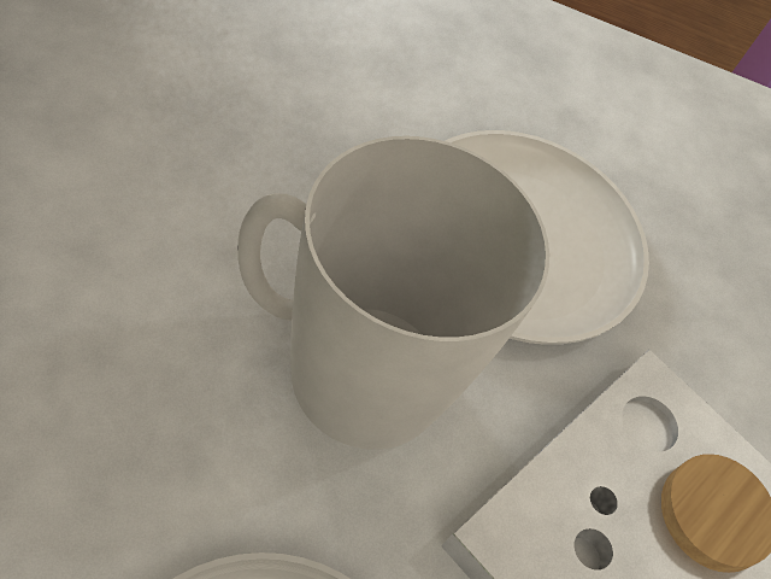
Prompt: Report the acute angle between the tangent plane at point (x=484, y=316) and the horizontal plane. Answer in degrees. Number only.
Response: 85

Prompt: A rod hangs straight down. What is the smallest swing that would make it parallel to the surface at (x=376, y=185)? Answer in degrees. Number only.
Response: 2

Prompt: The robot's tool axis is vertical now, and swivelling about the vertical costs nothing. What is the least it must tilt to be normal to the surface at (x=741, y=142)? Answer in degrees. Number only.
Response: 0

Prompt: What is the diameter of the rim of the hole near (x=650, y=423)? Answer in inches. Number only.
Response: 1.2

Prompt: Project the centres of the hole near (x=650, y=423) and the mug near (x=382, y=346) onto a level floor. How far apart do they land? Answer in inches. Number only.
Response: 5.4

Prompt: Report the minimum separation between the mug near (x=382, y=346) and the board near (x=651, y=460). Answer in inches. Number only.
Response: 1.6

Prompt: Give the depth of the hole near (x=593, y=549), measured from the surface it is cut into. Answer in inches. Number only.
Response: 0.6

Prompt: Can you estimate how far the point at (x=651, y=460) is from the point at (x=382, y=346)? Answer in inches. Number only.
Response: 6.8

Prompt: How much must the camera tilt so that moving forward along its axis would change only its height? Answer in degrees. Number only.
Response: 35

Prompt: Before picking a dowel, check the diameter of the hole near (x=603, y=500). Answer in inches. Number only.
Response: 0.5

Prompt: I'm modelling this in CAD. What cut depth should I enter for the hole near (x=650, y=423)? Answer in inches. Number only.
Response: 0.2

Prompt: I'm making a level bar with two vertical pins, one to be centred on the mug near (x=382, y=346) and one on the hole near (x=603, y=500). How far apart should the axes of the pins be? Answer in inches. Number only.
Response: 4.8

